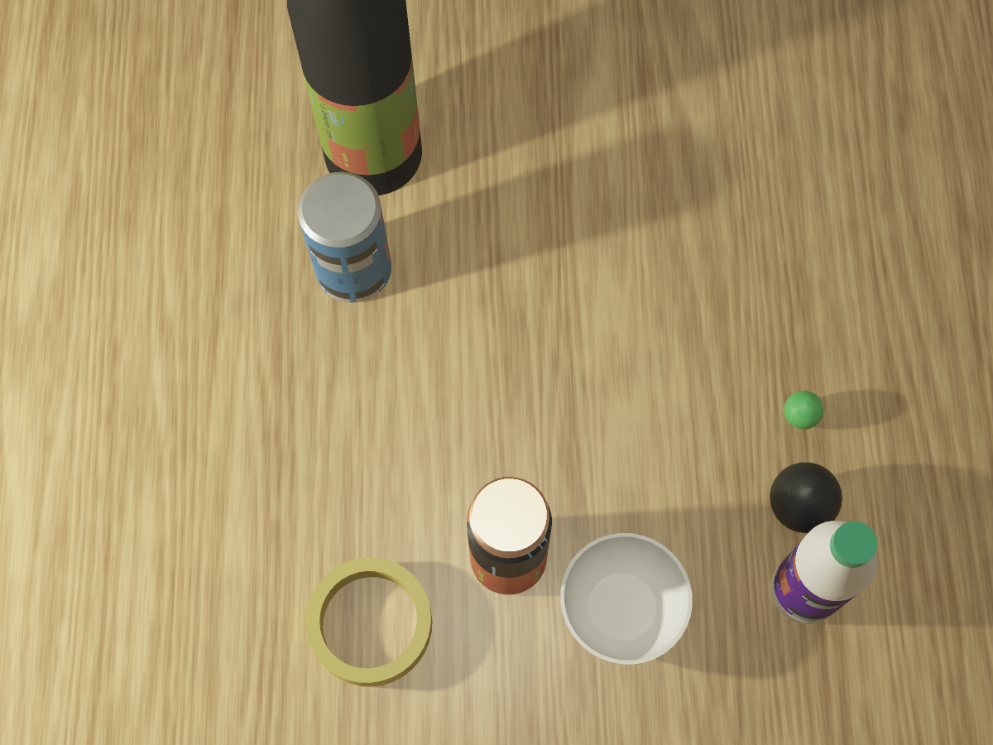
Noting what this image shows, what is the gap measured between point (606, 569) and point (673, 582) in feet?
0.181

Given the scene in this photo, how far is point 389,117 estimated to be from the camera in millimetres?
1131

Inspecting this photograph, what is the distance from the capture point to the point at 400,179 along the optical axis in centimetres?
123.3

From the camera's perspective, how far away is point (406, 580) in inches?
43.50

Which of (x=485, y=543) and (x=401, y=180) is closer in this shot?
(x=485, y=543)

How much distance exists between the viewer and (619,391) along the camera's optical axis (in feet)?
3.880

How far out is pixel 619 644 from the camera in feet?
3.621

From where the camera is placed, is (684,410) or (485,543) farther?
(684,410)

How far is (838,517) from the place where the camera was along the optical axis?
3.758 feet

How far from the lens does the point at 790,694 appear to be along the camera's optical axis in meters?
1.098

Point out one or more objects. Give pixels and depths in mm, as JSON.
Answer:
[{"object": "bottle", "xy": [825, 571], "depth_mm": 993}, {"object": "jar", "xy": [509, 535], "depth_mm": 993}]

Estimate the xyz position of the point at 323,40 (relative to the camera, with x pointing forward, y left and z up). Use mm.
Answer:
(1023, 127, 242)

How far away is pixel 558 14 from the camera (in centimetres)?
130.8

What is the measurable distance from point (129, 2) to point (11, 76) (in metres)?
0.128

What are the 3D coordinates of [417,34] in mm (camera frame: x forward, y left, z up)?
(1301, 73, 314)

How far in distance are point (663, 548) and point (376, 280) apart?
32.8cm

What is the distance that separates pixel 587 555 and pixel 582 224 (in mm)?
304

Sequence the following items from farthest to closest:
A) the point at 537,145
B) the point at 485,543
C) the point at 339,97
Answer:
the point at 537,145
the point at 339,97
the point at 485,543
